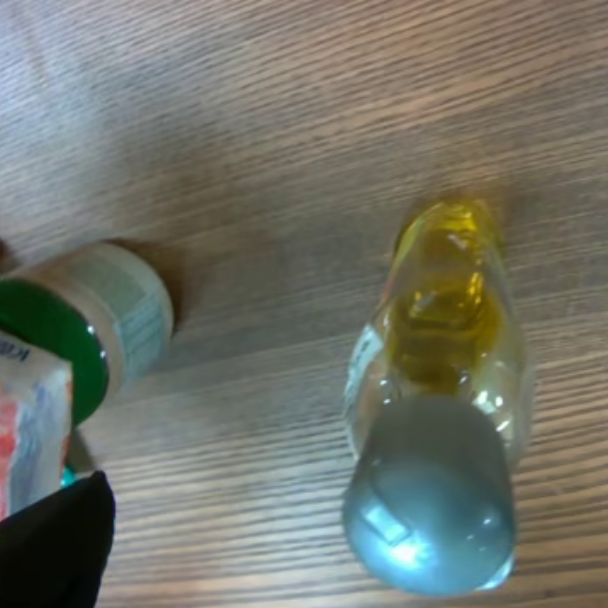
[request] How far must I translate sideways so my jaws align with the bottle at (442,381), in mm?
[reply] right by 13 millimeters
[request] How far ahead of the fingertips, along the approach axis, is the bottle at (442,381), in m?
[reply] 0.026 meters
